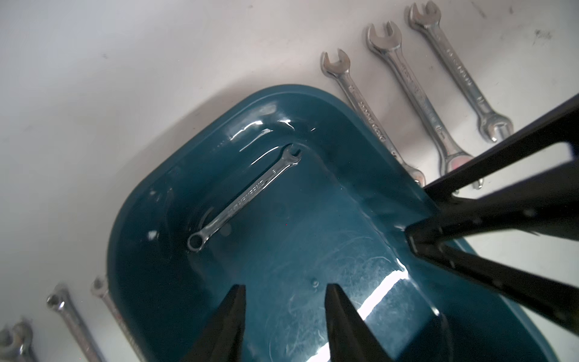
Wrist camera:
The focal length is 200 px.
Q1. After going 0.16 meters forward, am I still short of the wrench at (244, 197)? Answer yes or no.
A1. No.

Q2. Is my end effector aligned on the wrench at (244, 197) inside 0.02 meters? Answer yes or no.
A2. No.

